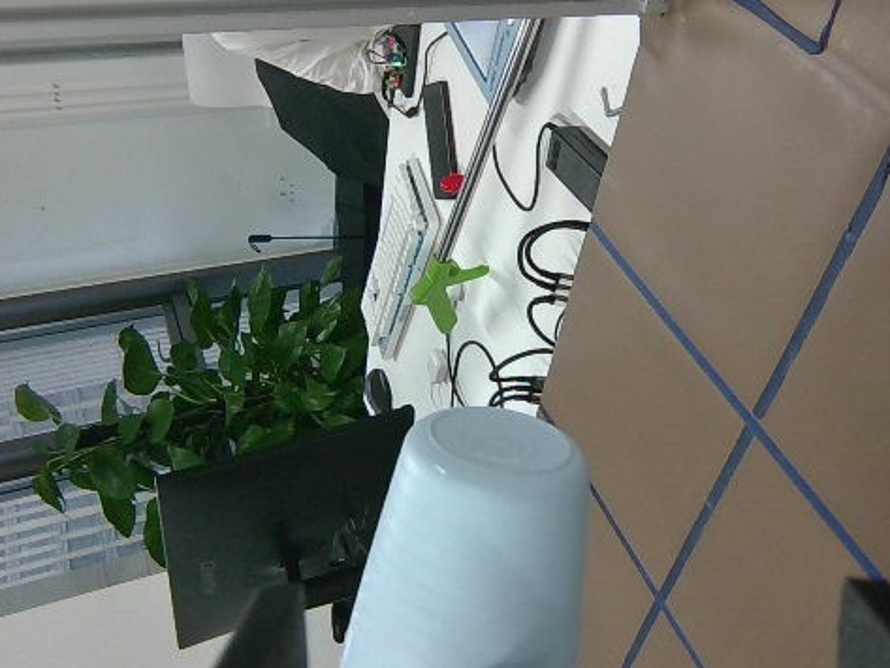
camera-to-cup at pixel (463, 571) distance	25.8 centimeters
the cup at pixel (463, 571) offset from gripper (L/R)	left: 2.4 centimeters
